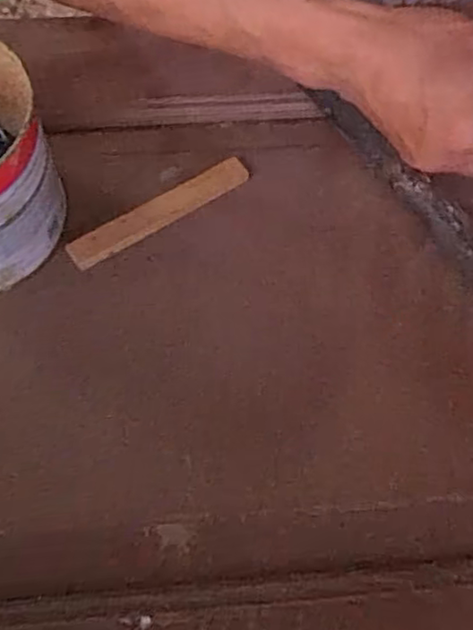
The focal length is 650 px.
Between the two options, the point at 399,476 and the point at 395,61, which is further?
the point at 399,476

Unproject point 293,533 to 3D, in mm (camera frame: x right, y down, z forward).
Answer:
(28, 106, 351)

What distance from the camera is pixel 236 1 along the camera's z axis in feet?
1.071

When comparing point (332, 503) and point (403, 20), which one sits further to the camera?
point (332, 503)

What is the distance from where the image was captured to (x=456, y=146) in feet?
1.053

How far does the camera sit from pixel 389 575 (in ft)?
1.129

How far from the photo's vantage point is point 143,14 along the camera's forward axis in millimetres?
349

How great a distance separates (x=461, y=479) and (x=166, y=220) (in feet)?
0.699

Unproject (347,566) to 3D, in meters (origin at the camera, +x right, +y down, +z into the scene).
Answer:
(0.054, 0.119, 0.347)

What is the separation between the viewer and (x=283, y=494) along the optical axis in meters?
0.358

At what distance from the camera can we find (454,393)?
0.369 metres

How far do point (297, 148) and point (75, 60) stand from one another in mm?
154

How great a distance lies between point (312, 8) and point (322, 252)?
144 millimetres

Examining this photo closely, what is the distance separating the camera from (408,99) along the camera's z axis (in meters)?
0.321

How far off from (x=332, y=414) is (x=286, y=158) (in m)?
0.156

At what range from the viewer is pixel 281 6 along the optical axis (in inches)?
12.52

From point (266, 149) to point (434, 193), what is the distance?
10.6 centimetres

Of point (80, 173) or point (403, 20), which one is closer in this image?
point (403, 20)

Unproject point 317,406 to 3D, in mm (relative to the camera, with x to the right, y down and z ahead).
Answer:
(45, 48, 377)

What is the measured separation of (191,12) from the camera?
339 millimetres

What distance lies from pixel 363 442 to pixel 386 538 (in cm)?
4.7
